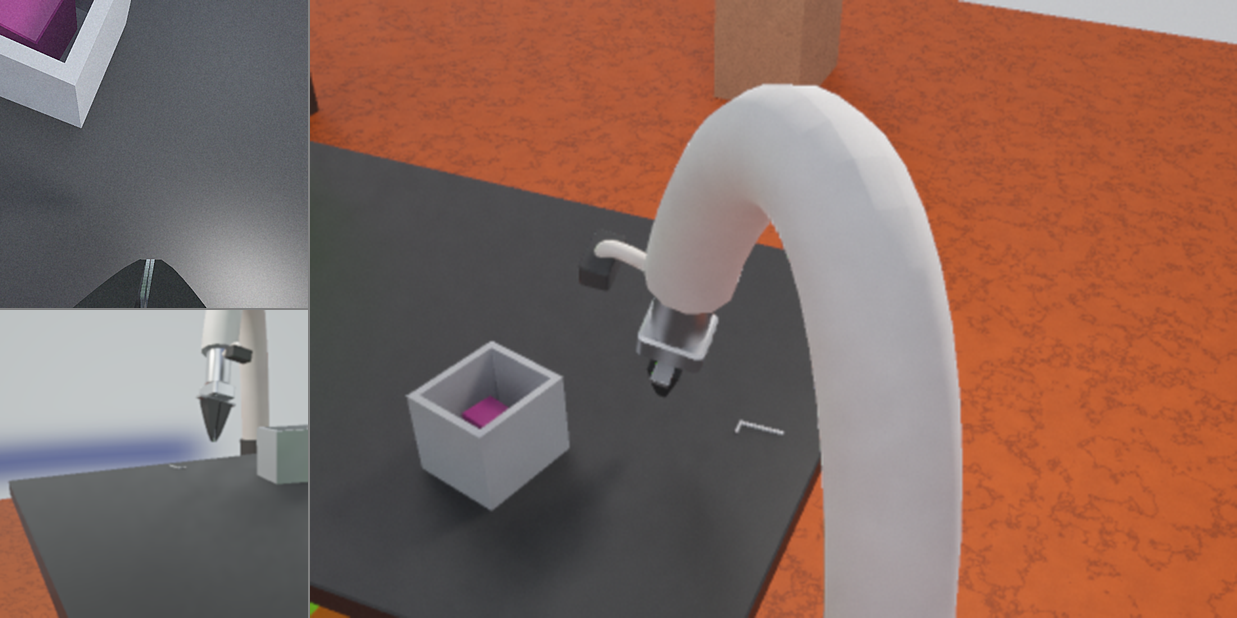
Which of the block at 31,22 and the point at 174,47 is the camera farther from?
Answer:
the point at 174,47
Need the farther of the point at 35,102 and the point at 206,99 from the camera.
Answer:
the point at 206,99
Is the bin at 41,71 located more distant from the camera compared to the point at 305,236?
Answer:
no
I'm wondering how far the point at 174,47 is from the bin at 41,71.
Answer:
approximately 0.14 meters
